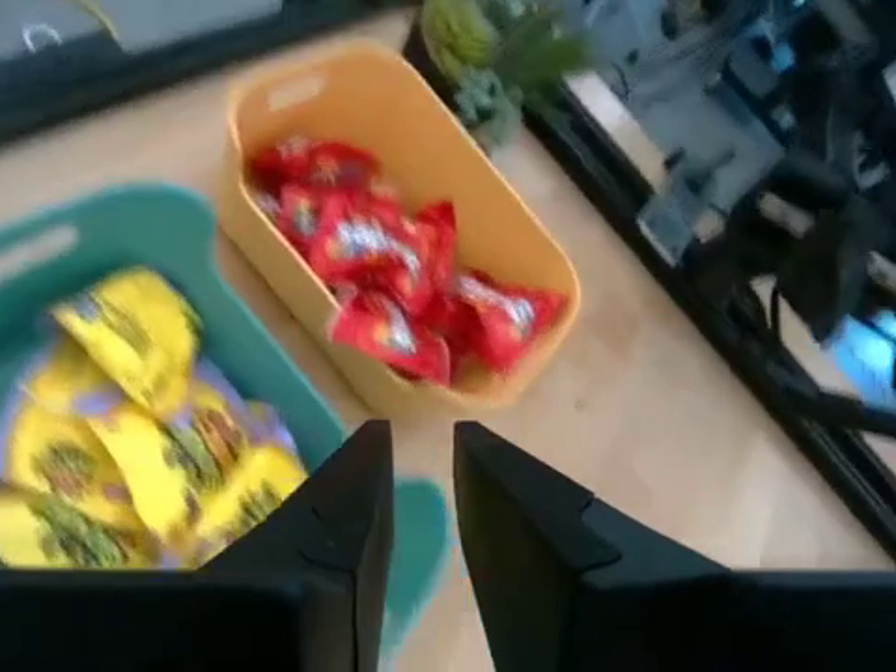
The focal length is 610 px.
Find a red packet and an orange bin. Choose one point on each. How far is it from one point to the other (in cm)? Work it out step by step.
Red packet: at (374, 327), depth: about 29.8 cm
Orange bin: at (353, 96), depth: about 37.4 cm
Gap in the image plane: about 14.6 cm
Depth gap = 37.4 - 29.8 = 7.6 cm
Distance = sqrt(gap in the image plane^2 + depth gap^2) = sqrt(14.6^2 + 7.6^2) = 16.5 cm
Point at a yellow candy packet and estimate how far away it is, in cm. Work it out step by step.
Pixel: (269, 475)
Opposite edges: (185, 556), (288, 453)
Span in pixels = sqrt((288 - 185)^2 + (556 - 453)^2) = 146 px
True span: about 6.3 cm
Depth = focal length * true span / span in pixels = 610 * 6.3 / 146 = 26.3 cm
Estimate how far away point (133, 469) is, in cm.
22.8
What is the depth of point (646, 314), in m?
0.523
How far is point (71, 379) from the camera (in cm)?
24.3
